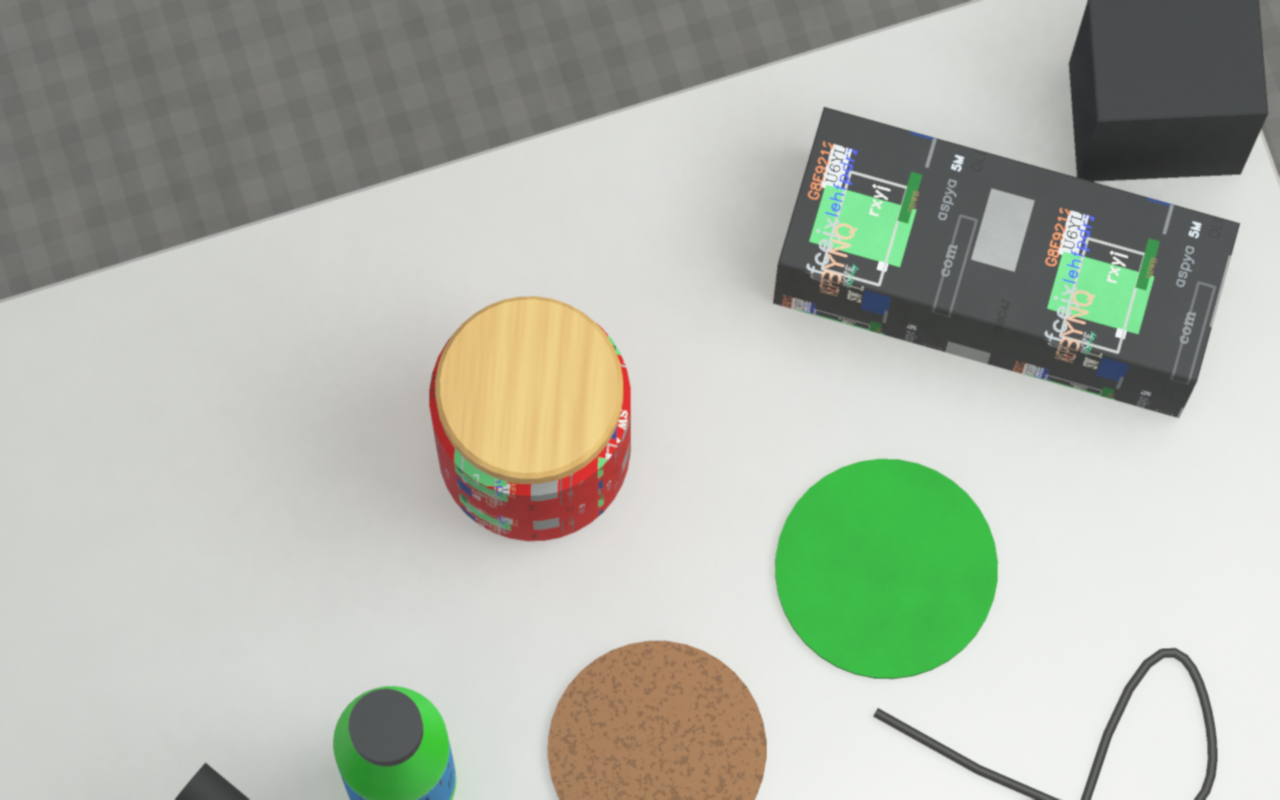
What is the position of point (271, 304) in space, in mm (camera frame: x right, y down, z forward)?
(-164, -42, 2198)

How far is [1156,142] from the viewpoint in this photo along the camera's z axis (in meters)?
2.153

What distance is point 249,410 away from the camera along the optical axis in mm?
2187

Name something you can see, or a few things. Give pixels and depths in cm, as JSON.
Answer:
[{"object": "box", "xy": [1004, 262], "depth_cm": 212.8}, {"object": "bottle", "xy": [394, 747], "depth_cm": 200.3}]

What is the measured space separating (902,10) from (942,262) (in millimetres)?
999

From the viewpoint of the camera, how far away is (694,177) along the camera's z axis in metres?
2.211

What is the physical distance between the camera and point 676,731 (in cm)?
215.1

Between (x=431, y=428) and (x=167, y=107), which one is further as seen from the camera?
(x=167, y=107)

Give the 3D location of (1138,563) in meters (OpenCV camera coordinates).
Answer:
(0.219, 0.072, 2.172)

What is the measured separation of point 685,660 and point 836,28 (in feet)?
3.333

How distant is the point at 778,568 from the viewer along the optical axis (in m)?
2.167

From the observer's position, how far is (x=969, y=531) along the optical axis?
2171 mm

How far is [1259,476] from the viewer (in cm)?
218.1

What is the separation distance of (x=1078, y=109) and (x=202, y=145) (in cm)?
101.3

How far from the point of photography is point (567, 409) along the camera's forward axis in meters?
2.061

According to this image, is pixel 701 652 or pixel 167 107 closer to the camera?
pixel 701 652

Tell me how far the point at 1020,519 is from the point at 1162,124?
187mm

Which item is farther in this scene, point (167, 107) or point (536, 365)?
point (167, 107)
